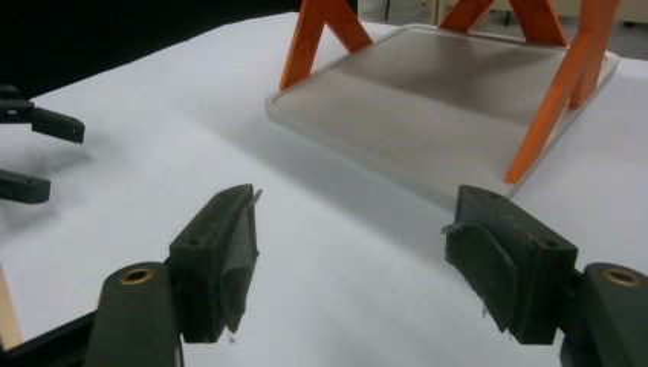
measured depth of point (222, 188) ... 0.26 meters
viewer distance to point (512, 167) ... 0.21 meters
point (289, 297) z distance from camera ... 0.18 meters
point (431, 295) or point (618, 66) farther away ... point (618, 66)
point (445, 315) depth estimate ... 0.17 meters
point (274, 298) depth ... 0.18 meters
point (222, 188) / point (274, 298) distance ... 0.11 meters
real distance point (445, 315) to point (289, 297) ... 0.08 meters
